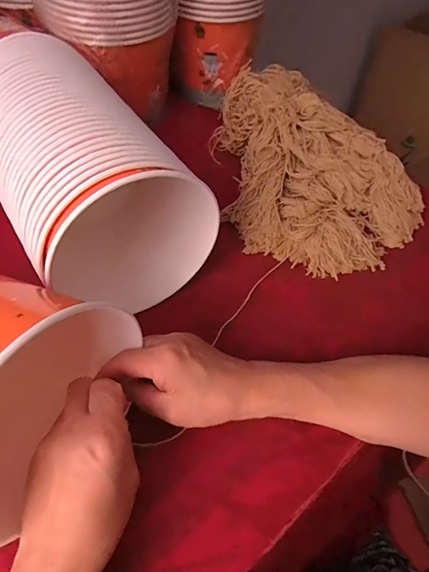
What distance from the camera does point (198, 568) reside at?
0.896 feet

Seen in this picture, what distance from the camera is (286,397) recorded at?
0.297 metres

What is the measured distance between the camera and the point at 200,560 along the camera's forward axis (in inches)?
10.84

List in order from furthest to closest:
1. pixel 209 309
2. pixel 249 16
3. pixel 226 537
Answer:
pixel 249 16
pixel 209 309
pixel 226 537

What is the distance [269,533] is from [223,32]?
625 millimetres

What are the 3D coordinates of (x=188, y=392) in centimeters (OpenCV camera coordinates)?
(-1.9, 8.1, 28.4)

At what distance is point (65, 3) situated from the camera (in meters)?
0.440

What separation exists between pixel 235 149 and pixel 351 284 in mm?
268

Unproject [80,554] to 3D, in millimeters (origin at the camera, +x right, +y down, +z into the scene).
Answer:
(-79, 158, 220)

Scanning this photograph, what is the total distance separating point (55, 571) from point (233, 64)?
649mm

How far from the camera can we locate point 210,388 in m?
0.286

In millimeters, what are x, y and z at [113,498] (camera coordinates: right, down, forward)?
(-64, 135, 238)

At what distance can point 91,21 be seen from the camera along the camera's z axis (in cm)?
45.2

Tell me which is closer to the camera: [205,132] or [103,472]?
[103,472]

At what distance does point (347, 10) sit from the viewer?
102.6 centimetres

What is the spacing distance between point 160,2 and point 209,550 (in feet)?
1.936

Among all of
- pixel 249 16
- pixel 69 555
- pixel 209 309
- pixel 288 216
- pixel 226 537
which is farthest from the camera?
pixel 249 16

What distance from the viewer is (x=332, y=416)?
308 mm

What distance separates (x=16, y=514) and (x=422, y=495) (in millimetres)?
602

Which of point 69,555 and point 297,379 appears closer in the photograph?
point 69,555

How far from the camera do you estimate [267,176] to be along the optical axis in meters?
0.469

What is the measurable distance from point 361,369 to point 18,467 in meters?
0.269

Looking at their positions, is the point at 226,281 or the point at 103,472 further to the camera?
the point at 226,281
